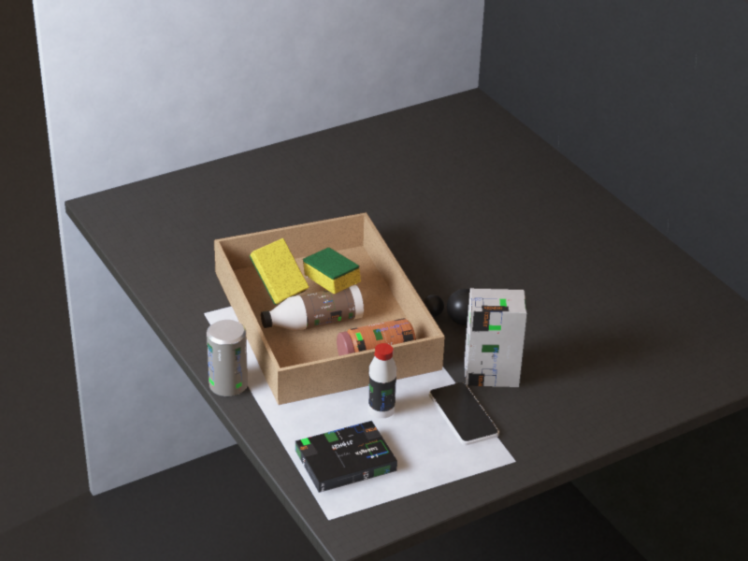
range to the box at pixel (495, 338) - 8.5 ft
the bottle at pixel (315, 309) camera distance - 8.9 ft
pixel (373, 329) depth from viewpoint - 8.7 ft
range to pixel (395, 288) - 9.3 ft
